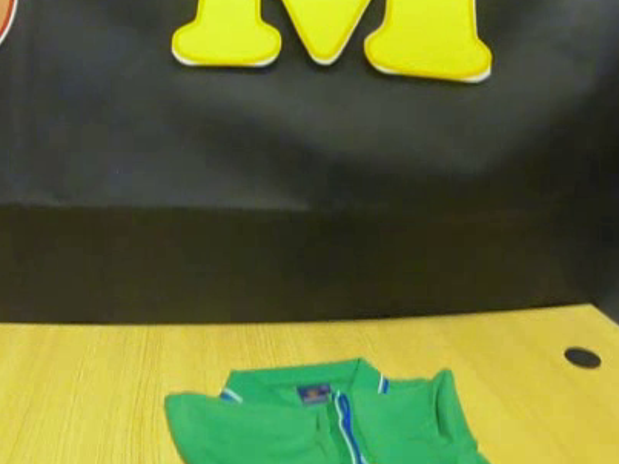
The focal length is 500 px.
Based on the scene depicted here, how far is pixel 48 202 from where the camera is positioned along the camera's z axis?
1.414ft

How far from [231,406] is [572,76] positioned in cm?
56.8

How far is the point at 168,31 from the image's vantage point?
16.03 inches

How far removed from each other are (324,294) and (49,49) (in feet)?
1.343

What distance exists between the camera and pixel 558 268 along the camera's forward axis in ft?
2.031

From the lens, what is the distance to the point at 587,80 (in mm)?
526

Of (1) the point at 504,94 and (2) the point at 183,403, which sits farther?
(1) the point at 504,94

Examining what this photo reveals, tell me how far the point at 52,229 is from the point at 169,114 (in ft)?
0.580

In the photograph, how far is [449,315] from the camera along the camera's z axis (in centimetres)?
62.4

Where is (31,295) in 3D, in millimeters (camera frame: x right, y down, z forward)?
(-299, 76, 465)

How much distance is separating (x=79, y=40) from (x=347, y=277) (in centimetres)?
39.5

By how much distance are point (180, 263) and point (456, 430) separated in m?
0.329

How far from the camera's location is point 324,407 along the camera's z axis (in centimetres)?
40.8

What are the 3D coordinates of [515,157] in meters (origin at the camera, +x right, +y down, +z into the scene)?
(0.243, -0.101, 0.537)

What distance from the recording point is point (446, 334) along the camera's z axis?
1.895 feet

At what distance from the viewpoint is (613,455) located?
36.9 centimetres

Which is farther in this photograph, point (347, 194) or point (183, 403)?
point (347, 194)

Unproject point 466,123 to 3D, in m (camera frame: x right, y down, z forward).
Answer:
(0.173, -0.134, 0.506)

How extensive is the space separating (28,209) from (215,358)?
25.9 centimetres

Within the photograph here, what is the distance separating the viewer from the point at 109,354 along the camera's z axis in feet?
1.511
